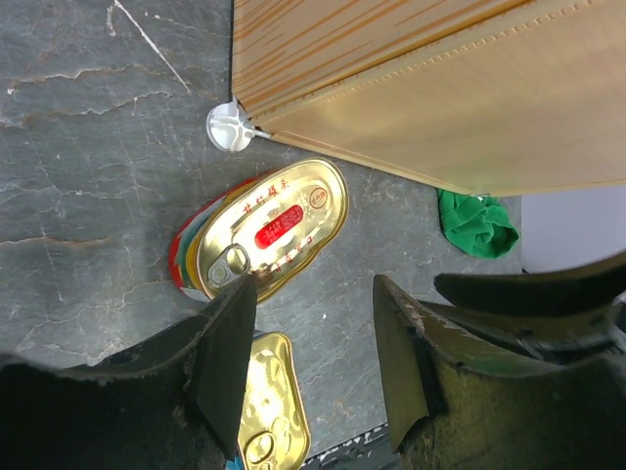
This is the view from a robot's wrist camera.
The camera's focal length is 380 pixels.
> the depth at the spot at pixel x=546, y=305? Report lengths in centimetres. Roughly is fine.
22
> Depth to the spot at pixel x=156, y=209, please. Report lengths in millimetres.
247
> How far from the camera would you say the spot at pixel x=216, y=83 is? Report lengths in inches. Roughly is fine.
11
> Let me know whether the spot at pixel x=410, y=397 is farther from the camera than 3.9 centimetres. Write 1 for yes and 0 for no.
1
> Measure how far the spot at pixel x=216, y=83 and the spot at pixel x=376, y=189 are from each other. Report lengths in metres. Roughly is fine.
0.20
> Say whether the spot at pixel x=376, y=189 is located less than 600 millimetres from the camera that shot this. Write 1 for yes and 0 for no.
1
